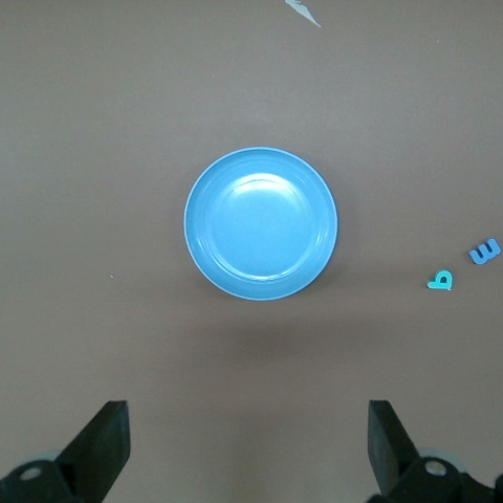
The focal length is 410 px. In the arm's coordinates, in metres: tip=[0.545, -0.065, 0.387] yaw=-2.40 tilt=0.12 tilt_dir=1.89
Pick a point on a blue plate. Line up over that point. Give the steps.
Blue plate: at (261, 223)
Spot straight below the gripper: (281, 246)
Gap right in the image ≈ -0.026 m
Gap up in the image ≈ 0.031 m
Image right, in the arm's axes = (cos(yaw), sin(yaw)) = (cos(-2.40), sin(-2.40)) = (-0.737, -0.675)
Image up, in the arm's axes = (-sin(yaw), cos(yaw)) = (0.675, -0.737)
Move = gap right × image right + gap up × image up = -0.026 × (-0.737, -0.675) + 0.031 × (0.675, -0.737) = (0.040, -0.005) m
Goal = tip + move = (0.545, -0.065) + (0.040, -0.005) = (0.585, -0.070) m
Length of the move = √(0.040² + (-0.005)²) = 0.040 m
Lined up already (within 0.02 m)? 0.040 ≥ 0.02, so no
